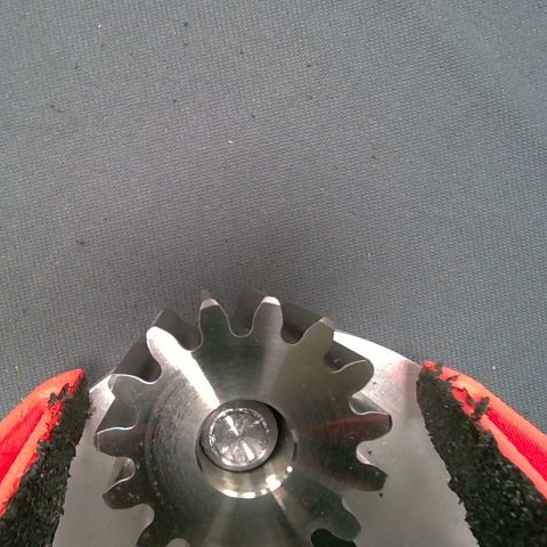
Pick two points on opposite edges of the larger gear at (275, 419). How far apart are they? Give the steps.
Physical size ≈ 4.9 cm
Endpoints: (103, 419), (390, 419)
Apparent size = 390 − 103 = 287 px
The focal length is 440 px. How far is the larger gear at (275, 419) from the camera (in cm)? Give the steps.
Depth = focal length × physical size ÷ apparent size = 440 × 4.9 ÷ 287 = 7.5 cm
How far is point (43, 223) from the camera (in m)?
0.108
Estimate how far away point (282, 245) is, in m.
0.110
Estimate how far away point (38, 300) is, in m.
0.108
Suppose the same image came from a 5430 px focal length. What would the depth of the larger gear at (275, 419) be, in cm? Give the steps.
Depth = focal length × physical size ÷ apparent size = 5430 × 4.9 ÷ 287 = 92.7 cm
